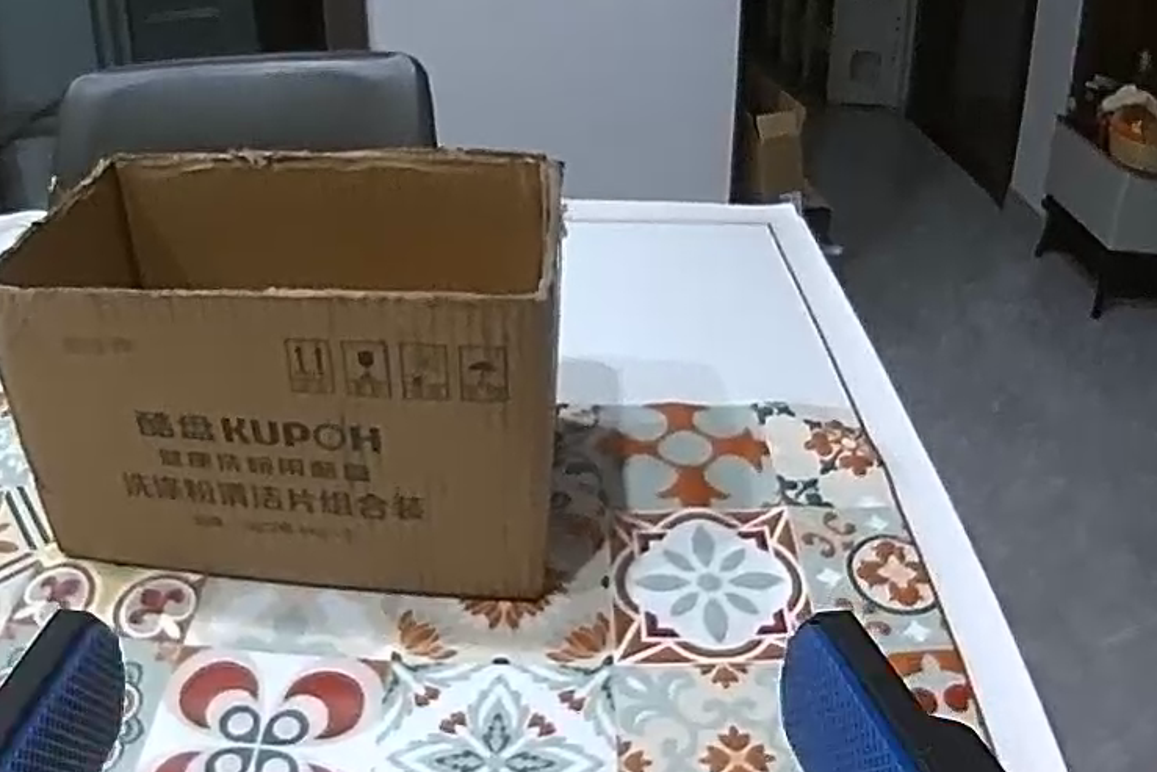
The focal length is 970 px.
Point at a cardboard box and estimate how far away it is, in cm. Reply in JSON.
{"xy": [295, 368], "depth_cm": 35.2}
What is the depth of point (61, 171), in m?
0.855
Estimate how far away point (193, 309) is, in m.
0.343
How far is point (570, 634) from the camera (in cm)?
39.0
